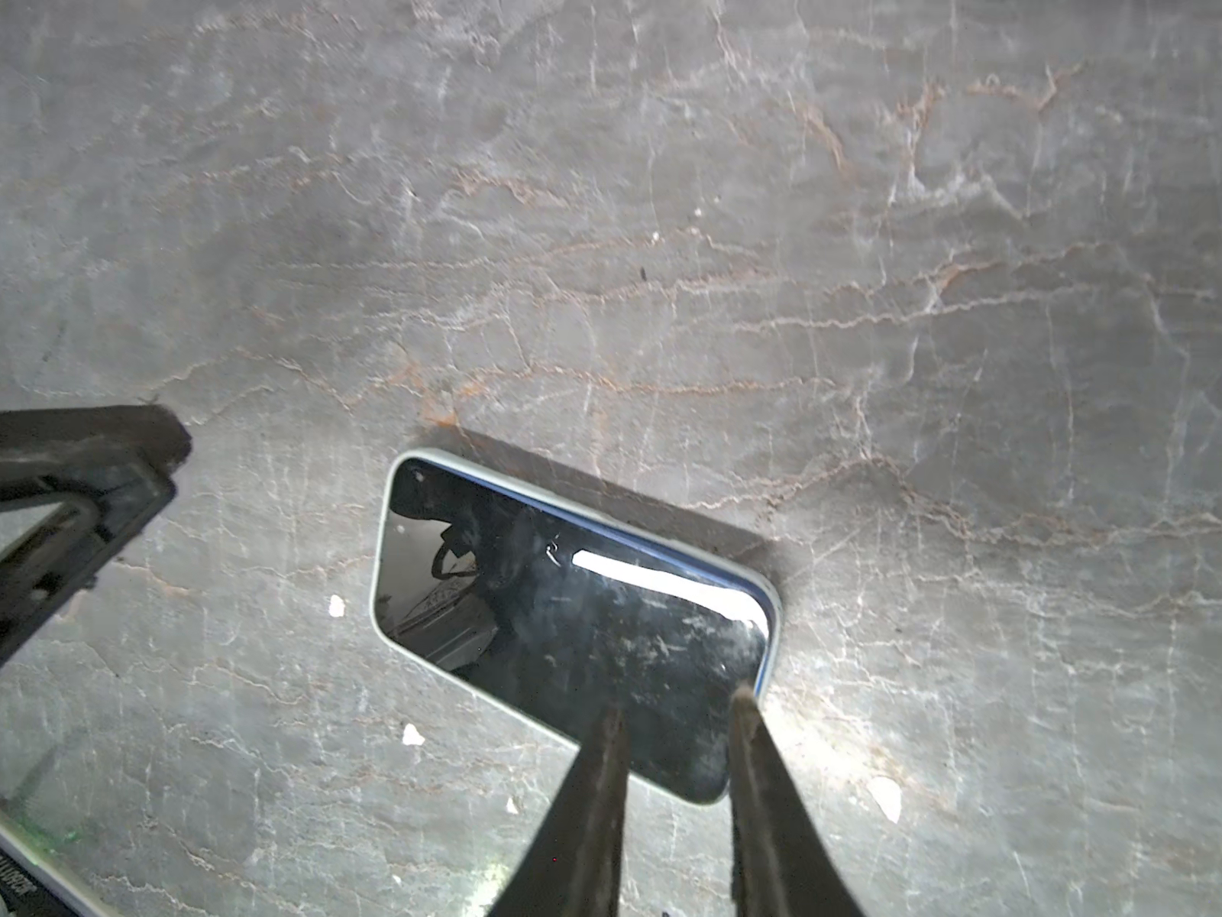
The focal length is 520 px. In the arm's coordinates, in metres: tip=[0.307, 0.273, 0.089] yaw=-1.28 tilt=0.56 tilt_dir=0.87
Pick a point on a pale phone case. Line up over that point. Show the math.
Pale phone case: at (374, 578)
Going straight down, the gripper lands at: (740, 615)
Offset right in the image ≈ -0.143 m
Offset up in the image ≈ -0.001 m
Image right, in the arm's axes = (cos(yaw), sin(yaw)) = (cos(-1.28), sin(-1.28)) = (0.287, -0.958)
Image up, in the arm's axes = (-sin(yaw), cos(yaw)) = (0.958, 0.287)
Move = offset right × image right + offset up × image up = -0.143 × (0.287, -0.958) + (-0.001) × (0.958, 0.287) = (-0.042, 0.137) m
Goal = tip + move = (0.307, 0.273) + (-0.042, 0.137) = (0.265, 0.410) m
Length of the move = √((-0.042)² + 0.137²) = 0.143 m
Lined up already (within 0.02 m)? 0.143 ≥ 0.02, so no
